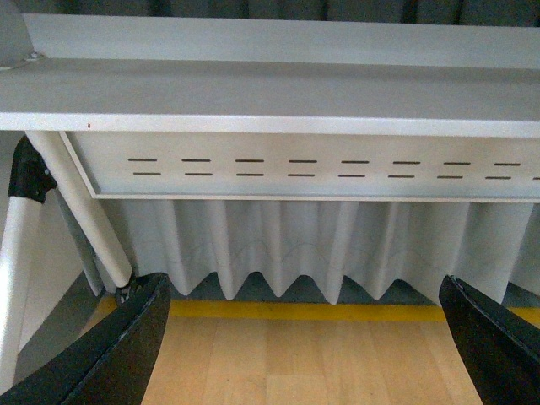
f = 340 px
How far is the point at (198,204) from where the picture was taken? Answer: Close to 72.9 cm.
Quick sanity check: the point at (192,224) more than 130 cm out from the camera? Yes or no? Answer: No
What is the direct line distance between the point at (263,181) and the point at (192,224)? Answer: approx 25.2 cm
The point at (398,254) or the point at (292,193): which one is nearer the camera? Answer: The point at (292,193) is nearer the lens.
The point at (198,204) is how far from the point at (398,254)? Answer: Just about 47.8 cm.
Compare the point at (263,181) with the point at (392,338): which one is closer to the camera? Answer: Closer: the point at (263,181)
